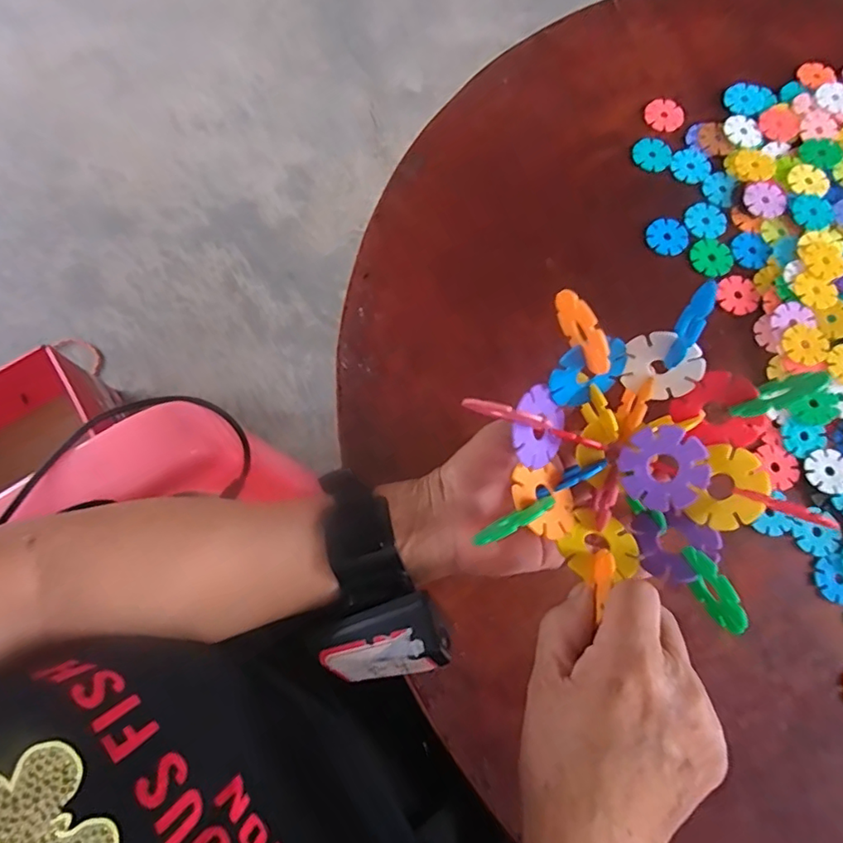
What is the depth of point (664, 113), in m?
0.470
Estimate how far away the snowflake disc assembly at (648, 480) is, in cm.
27.1
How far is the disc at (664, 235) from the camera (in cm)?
44.0
